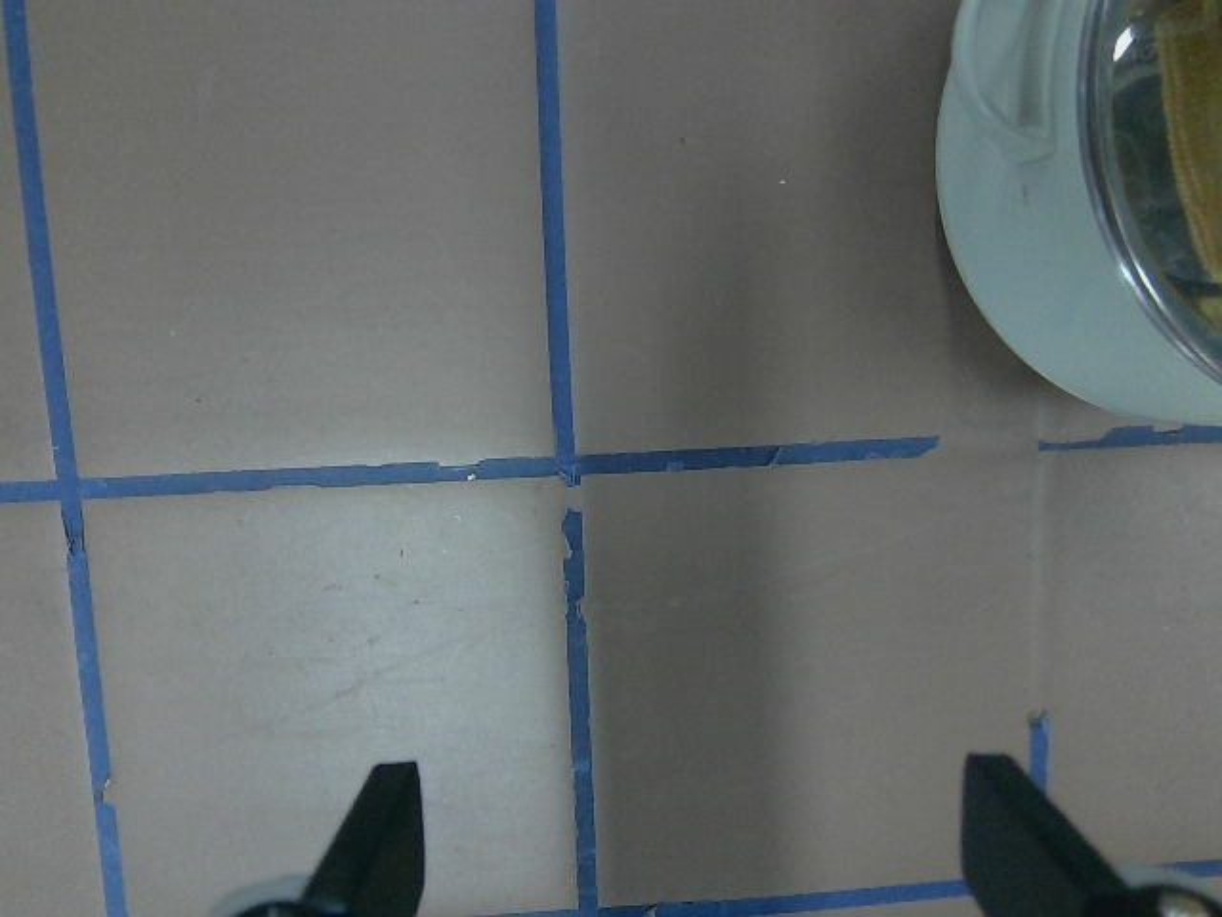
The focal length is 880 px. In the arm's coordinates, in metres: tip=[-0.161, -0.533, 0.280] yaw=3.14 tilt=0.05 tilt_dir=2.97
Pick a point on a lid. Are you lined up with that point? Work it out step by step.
Lid: at (1173, 58)
Spot straight below the gripper: (612, 514)
Error right in the picture ≈ 0.190 m
Error up in the picture ≈ 0.176 m
Picture right, in the arm's axes = (cos(yaw), sin(yaw)) = (cos(3.14), sin(3.14)) = (-1.000, 0.002)
Picture up, in the arm's axes = (-sin(yaw), cos(yaw)) = (-0.002, -1.000)
Move = error right × picture right + error up × picture up = 0.190 × (-1.000, 0.002) + 0.176 × (-0.002, -1.000) = (-0.190, -0.176) m
Target = tip + move = (-0.161, -0.533) + (-0.190, -0.176) = (-0.351, -0.709) m
Length of the move = √((-0.190)² + (-0.176)²) = 0.259 m
Lined up (within 0.02 m)? 0.259 ≥ 0.02, so no
